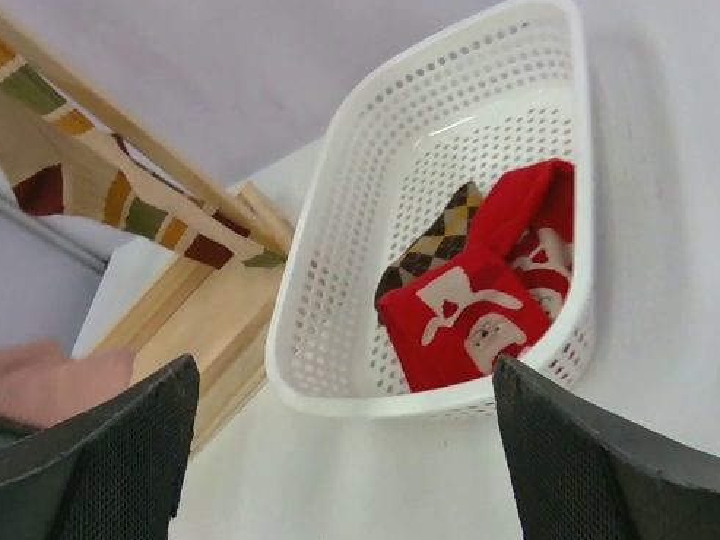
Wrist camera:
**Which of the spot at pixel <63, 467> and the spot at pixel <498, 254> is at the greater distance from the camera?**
The more distant is the spot at pixel <498, 254>.

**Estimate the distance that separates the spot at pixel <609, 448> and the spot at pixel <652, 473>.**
Approximately 0.012 m.

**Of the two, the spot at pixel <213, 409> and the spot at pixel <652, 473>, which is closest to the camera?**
The spot at pixel <652, 473>.

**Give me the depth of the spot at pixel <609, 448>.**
Somewhere near 0.085 m.

